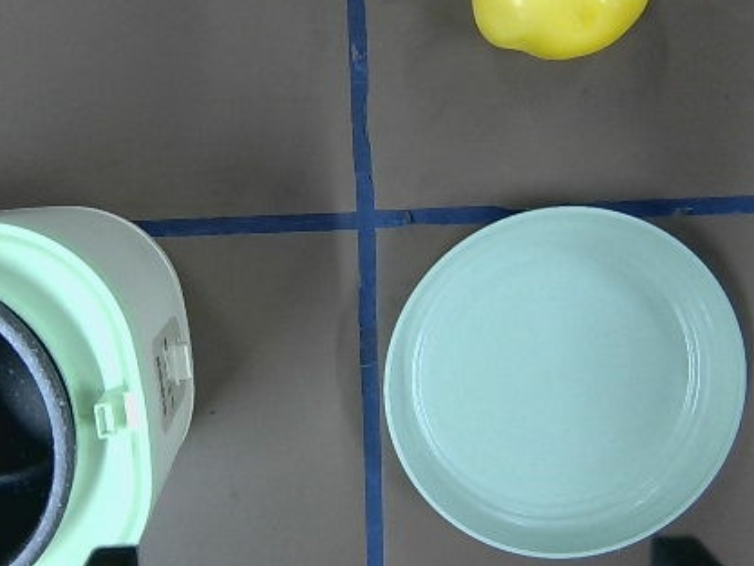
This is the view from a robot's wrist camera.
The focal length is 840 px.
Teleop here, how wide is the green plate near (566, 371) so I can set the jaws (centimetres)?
20.4 centimetres
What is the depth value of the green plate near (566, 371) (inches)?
19.0 inches
